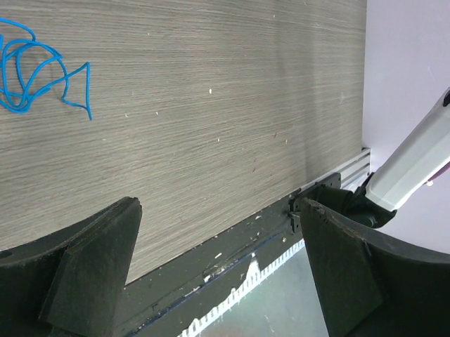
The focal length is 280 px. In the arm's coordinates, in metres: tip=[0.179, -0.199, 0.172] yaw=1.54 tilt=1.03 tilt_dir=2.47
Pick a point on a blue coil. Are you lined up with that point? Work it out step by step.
Blue coil: pixel (19, 45)
Spot straight below the gripper: (103, 174)
Error right in the picture ≈ -0.058 m
Error up in the picture ≈ 0.103 m
Picture right, in the arm's axes = (cos(yaw), sin(yaw)) = (cos(1.54), sin(1.54)) = (0.031, 1.000)
Picture up, in the arm's axes = (-sin(yaw), cos(yaw)) = (-1.000, 0.031)
Move = error right × picture right + error up × picture up = -0.058 × (0.031, 1.000) + 0.103 × (-1.000, 0.031) = (-0.105, -0.055) m
Target = tip + move = (0.179, -0.199) + (-0.105, -0.055) = (0.074, -0.254) m
Distance to move = √((-0.105)² + (-0.055)²) = 0.119 m
Lined up (within 0.02 m)? 0.119 ≥ 0.02, so no
